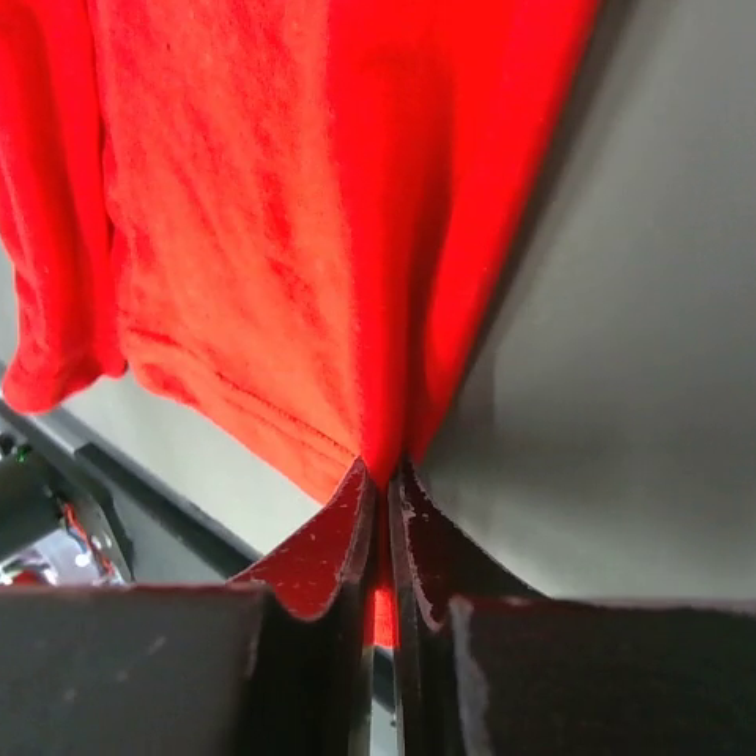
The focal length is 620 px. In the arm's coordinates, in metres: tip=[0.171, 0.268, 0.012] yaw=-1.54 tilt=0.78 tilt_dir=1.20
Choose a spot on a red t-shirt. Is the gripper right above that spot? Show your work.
Red t-shirt: pixel (293, 207)
Spot straight below the gripper: (394, 461)
Offset right in the image ≈ -0.024 m
Offset up in the image ≈ 0.059 m
Image right, in the arm's axes = (cos(yaw), sin(yaw)) = (cos(-1.54), sin(-1.54)) = (0.031, -1.000)
Image up, in the arm's axes = (-sin(yaw), cos(yaw)) = (1.000, 0.031)
Move = offset right × image right + offset up × image up = -0.024 × (0.031, -1.000) + 0.059 × (1.000, 0.031) = (0.058, 0.026) m
Target = tip + move = (0.171, 0.268) + (0.058, 0.026) = (0.229, 0.294) m
Distance to move = √(0.058² + 0.026²) = 0.064 m
Lined up (within 0.02 m)? 0.064 ≥ 0.02, so no
